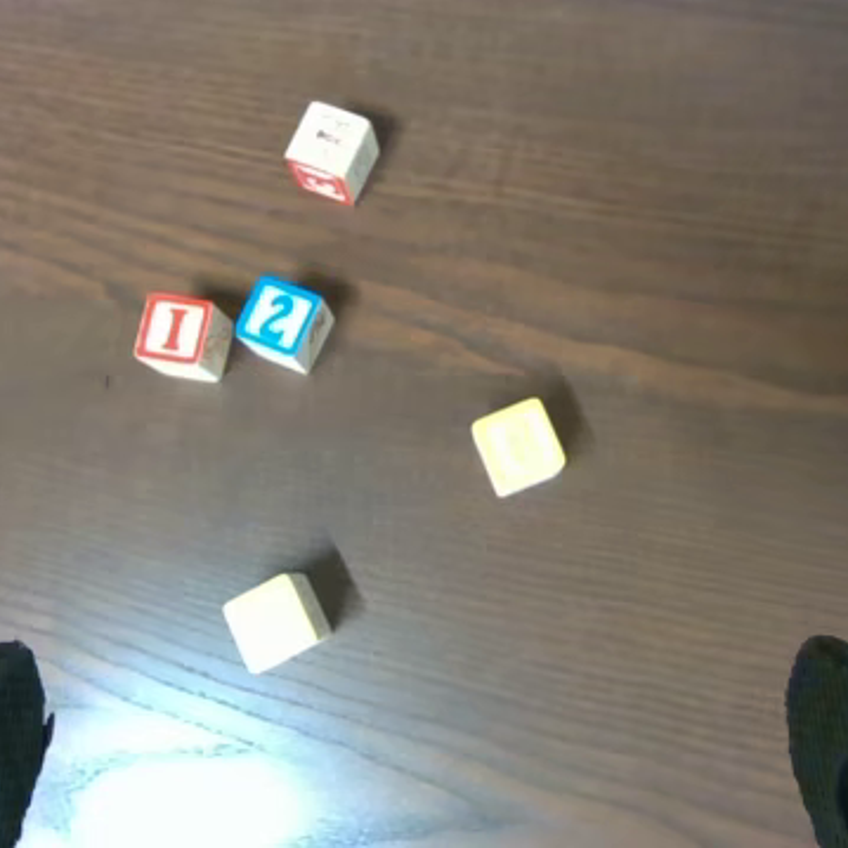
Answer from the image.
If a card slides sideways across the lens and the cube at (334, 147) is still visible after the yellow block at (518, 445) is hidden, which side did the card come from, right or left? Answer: right
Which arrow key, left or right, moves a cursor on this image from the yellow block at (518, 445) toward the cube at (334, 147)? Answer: left
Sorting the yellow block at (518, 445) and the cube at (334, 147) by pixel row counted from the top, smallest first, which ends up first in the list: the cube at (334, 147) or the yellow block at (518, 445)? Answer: the cube
